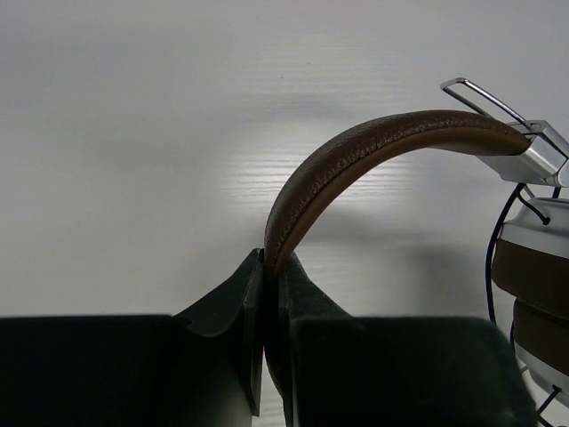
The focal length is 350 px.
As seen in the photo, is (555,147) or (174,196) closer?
(555,147)

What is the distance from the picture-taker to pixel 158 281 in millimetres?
208

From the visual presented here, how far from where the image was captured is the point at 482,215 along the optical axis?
0.247 metres

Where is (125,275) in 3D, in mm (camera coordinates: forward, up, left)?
(205, -34, 96)

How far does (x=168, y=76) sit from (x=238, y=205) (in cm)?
9.5

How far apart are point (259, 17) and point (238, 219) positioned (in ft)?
0.461

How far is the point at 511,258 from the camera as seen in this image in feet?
0.527

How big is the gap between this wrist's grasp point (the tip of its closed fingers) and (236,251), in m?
0.073

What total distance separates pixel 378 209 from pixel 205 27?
168mm

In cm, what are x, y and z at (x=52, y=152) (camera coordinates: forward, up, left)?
(20.7, 4.0, 14.1)

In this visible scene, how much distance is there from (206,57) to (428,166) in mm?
169

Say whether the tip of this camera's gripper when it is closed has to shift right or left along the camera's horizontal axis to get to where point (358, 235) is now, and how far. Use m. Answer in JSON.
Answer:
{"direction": "right", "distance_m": 0.053}

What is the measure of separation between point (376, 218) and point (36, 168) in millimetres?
213

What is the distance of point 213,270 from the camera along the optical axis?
0.214m

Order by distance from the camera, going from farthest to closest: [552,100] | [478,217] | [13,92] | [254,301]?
[552,100] → [478,217] → [13,92] → [254,301]

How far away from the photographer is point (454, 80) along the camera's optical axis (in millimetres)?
212

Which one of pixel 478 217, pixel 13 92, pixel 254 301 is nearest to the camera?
pixel 254 301

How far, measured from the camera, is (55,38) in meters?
0.215

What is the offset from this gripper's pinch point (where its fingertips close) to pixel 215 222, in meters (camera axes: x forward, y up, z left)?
(0.068, 0.014, 0.039)

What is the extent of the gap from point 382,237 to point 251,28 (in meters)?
0.168

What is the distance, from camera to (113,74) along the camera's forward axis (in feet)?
0.714

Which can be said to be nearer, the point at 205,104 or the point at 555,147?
the point at 555,147

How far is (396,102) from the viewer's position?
247 millimetres

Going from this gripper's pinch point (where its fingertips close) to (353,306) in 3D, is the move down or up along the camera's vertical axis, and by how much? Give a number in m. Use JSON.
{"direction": "down", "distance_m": 0.041}

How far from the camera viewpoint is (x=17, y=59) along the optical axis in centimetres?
21.0

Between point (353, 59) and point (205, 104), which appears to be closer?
point (205, 104)

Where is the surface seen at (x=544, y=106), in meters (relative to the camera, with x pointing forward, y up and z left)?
(0.267, 0.087, -0.200)
